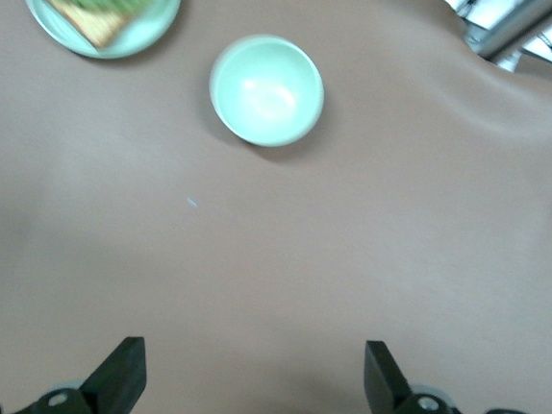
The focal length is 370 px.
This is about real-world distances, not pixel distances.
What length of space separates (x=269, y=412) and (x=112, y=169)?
15.26 inches

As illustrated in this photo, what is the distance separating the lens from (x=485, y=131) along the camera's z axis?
527 mm

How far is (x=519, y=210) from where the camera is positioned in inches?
20.54

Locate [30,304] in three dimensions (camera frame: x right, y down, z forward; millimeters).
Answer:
(-322, 129, 483)

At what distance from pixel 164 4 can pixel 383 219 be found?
41.5cm

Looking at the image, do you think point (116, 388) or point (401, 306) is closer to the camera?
point (116, 388)

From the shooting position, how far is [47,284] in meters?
0.49

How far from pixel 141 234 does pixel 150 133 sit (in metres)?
0.14

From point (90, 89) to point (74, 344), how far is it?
340mm

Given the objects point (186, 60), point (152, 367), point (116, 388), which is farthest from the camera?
point (186, 60)

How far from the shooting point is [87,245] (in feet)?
1.61

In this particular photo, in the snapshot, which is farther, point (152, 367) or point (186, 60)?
point (186, 60)

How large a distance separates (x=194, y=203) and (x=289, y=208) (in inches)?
5.05

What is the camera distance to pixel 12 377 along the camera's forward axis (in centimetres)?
47.5

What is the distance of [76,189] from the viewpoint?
1.628 ft

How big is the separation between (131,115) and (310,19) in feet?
0.92

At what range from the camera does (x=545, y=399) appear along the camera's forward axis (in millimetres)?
504

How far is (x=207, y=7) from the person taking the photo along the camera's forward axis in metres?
0.52

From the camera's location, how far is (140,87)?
0.51 metres

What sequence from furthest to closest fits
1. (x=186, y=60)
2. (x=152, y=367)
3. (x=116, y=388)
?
(x=186, y=60) > (x=152, y=367) > (x=116, y=388)

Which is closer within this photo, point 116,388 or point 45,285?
point 116,388

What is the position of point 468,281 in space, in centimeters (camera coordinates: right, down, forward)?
(26.9, 10.5, 51.1)

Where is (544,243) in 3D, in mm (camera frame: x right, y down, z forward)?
(382, 52, 520)
